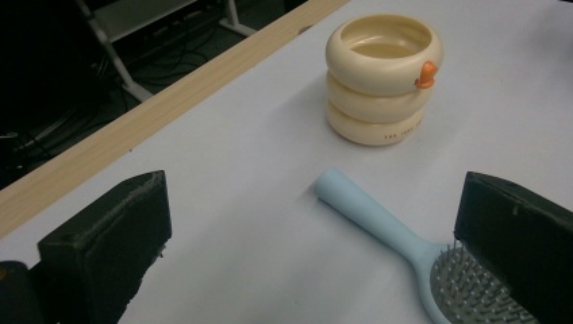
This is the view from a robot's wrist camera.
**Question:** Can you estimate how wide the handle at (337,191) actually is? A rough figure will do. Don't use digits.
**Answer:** Two centimetres.

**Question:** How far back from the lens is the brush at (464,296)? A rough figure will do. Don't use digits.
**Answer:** Twenty centimetres.

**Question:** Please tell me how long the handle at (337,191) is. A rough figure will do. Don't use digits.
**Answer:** Ten centimetres.

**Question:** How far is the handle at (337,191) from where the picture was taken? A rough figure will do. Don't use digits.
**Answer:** Twenty-five centimetres.

